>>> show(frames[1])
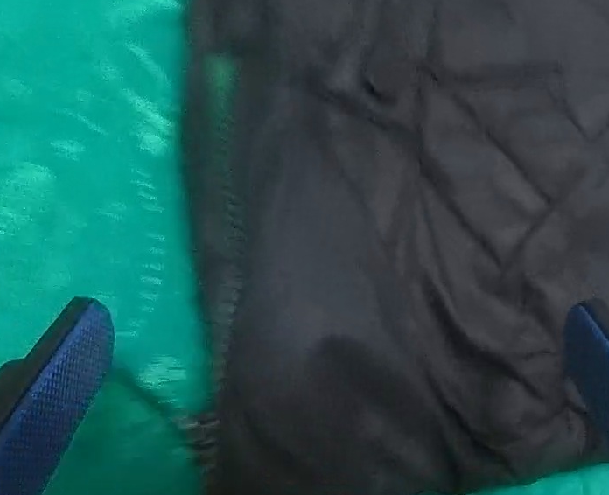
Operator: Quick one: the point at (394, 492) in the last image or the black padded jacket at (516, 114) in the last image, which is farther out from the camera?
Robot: The black padded jacket at (516, 114) in the last image
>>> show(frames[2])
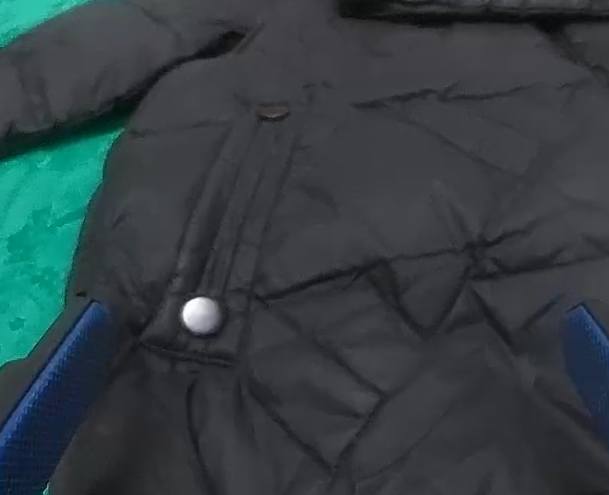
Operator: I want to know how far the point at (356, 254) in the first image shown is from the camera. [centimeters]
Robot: 16.3 cm
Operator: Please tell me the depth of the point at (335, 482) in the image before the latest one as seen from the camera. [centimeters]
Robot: 13.9 cm
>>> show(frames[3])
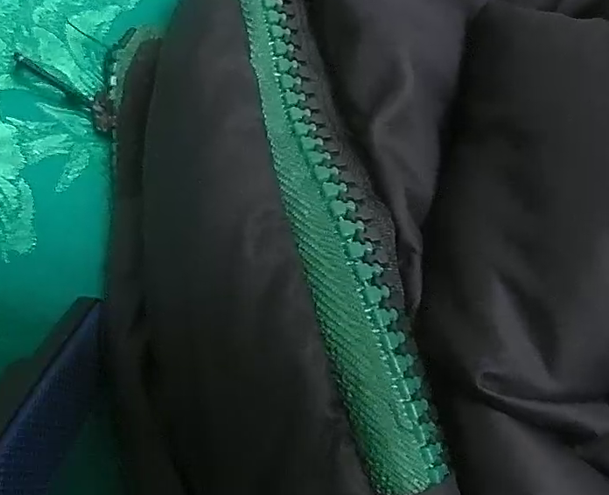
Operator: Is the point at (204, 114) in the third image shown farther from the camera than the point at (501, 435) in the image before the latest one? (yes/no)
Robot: No
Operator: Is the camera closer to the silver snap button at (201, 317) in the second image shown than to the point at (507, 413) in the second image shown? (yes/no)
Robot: No
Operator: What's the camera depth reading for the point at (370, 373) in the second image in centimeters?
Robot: 15.0 cm
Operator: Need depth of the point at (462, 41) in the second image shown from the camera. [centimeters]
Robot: 28.1 cm
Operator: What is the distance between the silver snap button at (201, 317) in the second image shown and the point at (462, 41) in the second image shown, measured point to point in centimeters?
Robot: 21.5 cm
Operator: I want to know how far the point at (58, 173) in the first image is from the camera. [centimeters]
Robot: 17.5 cm
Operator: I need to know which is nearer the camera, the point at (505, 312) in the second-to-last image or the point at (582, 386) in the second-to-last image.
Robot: The point at (582, 386) in the second-to-last image
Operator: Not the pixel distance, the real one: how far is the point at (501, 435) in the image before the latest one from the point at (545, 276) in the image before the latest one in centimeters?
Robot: 5.6 cm
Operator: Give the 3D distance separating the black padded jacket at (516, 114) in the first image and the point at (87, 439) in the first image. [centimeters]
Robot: 17.8 cm
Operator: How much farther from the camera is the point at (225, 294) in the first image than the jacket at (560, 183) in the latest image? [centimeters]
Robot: 6.4 cm
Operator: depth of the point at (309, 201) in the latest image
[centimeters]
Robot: 9.0 cm
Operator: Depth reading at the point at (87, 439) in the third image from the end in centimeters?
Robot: 15.2 cm
